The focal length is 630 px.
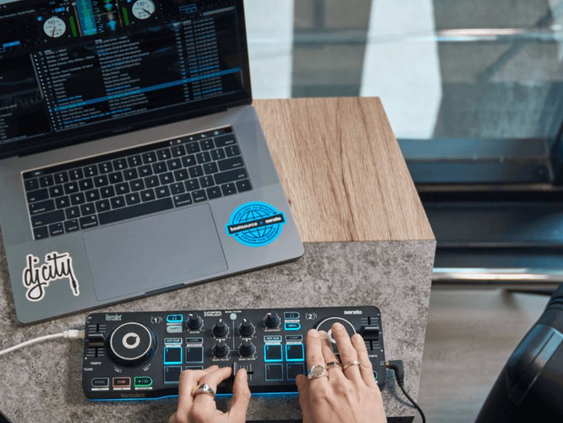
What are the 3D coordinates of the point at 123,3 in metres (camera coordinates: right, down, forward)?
(-0.22, -0.29, 0.88)

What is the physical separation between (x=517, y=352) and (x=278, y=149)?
524 millimetres

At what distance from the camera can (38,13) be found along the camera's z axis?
0.86 metres

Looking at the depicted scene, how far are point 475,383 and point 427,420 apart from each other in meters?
0.17

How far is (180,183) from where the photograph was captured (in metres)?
0.97

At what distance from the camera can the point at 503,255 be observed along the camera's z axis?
5.64ft

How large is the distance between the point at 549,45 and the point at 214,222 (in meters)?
1.18

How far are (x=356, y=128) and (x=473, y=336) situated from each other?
0.82m

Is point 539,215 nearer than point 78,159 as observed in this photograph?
No

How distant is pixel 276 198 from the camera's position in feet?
3.18

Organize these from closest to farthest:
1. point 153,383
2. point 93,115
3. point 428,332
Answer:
point 153,383, point 93,115, point 428,332

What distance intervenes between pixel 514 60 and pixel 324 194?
103cm

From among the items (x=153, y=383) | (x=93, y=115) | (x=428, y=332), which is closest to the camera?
(x=153, y=383)

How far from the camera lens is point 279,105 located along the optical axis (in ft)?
3.64

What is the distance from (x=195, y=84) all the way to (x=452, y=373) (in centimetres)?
103

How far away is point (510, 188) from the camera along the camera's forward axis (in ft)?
5.75

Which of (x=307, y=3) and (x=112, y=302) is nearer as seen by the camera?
(x=112, y=302)

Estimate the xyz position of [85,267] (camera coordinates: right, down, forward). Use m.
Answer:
(-0.28, 0.08, 0.90)

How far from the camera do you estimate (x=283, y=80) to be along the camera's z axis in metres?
1.83

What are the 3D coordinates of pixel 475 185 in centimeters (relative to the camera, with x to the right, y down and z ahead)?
(53, -7, 175)

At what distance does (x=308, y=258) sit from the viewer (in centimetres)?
94

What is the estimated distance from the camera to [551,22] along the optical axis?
65.8 inches
